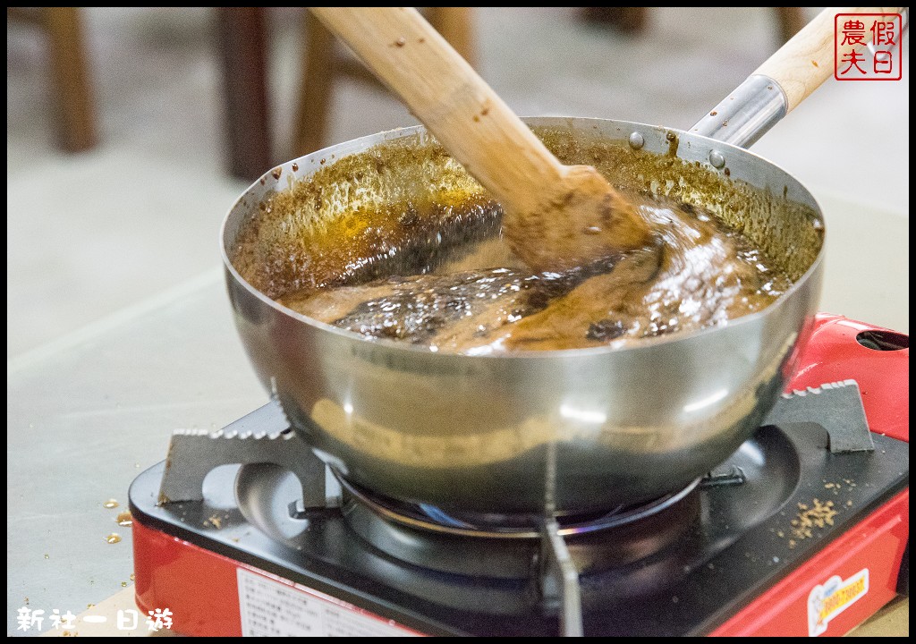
<question>distance camera the portable gas stove
a: 56.9 cm
b: 20.2 cm
c: 33.9 cm</question>
<answer>a</answer>
<question>distance camera the wooden stirring paddle
a: 126.3 cm
b: 13.1 cm
c: 59.4 cm
d: 27.9 cm</question>
<answer>c</answer>
<question>distance camera pixel (904,430)
a: 20.1 cm
b: 64.7 cm
c: 36.1 cm
d: 11.2 cm</question>
<answer>b</answer>
<question>distance camera the metal stove trivet
a: 30.1 cm
b: 242.1 cm
c: 120.8 cm
d: 60.3 cm</question>
<answer>d</answer>
<question>distance camera the red gas stove body
a: 57.7 cm
b: 31.4 cm</question>
<answer>a</answer>
<question>distance camera the stainless steel pot seen at (542,392)
a: 35.3 cm
b: 52.3 cm</question>
<answer>b</answer>
